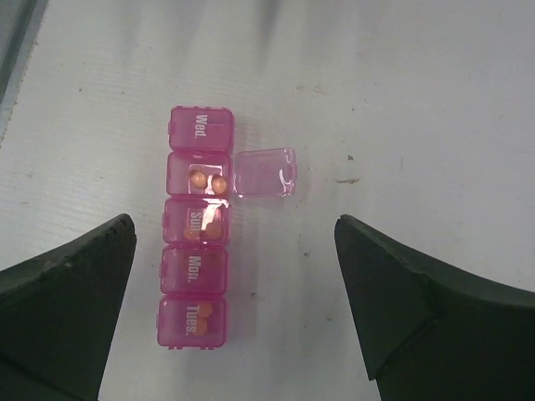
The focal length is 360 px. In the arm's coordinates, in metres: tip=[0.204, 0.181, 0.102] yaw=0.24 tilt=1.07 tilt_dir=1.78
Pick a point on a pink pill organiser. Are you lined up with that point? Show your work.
Pink pill organiser: pixel (203, 177)
Where the gripper would land if it went straight down: (231, 231)
Error right in the picture ≈ -0.017 m
Error up in the picture ≈ 0.032 m
Picture right, in the arm's axes = (cos(yaw), sin(yaw)) = (cos(0.24), sin(0.24)) = (0.971, 0.238)
Picture up, in the arm's axes = (-sin(yaw), cos(yaw)) = (-0.238, 0.971)
Move = error right · picture right + error up · picture up = -0.017 · (0.971, 0.238) + 0.032 · (-0.238, 0.971) = (-0.024, 0.027) m
Goal = tip + move = (0.204, 0.181) + (-0.024, 0.027) = (0.180, 0.208) m
Length of the move = √((-0.024)² + 0.027²) = 0.036 m
Lined up (within 0.02 m)? 0.036 ≥ 0.02, so no
